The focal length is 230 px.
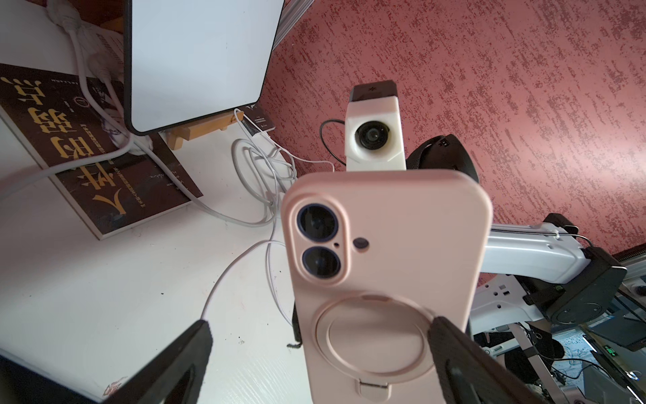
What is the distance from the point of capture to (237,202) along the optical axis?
0.44m

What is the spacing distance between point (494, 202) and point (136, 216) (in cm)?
79.4

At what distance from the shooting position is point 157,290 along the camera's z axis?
0.871ft

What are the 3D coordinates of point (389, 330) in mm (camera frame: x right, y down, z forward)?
(29, 52, 97)

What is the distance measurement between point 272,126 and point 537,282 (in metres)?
0.69

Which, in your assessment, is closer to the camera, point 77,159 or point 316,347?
point 316,347

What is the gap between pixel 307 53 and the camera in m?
0.67

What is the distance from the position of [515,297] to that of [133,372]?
0.51 m

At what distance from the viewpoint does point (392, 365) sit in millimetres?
105

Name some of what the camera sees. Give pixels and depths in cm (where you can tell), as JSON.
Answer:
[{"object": "stand", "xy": [199, 129], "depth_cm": 37.8}, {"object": "cables", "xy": [77, 52]}, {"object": "book", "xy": [87, 167], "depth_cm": 26.0}]

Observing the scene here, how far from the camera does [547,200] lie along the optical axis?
0.59m

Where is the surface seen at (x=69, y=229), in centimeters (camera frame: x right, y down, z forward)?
(-25.7, 2.8, 23.2)

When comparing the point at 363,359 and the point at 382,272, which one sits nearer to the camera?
the point at 382,272

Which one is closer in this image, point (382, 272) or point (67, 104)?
point (382, 272)

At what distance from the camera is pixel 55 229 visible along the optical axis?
0.731 ft

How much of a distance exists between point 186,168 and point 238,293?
0.697ft

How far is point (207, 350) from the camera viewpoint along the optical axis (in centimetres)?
9.3

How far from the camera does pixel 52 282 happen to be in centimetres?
20.5
